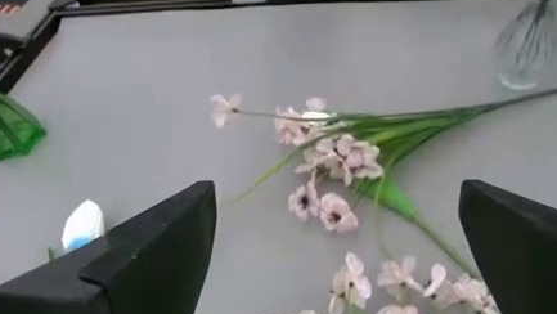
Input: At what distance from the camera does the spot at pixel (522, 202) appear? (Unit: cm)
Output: 9 cm.
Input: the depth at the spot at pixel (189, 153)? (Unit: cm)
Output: 44 cm.
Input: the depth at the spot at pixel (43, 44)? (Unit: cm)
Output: 62 cm.
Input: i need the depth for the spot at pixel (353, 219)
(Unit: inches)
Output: 13 in.
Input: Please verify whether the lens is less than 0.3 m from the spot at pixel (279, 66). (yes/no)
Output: No.
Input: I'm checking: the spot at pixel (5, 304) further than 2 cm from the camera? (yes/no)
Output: Yes.
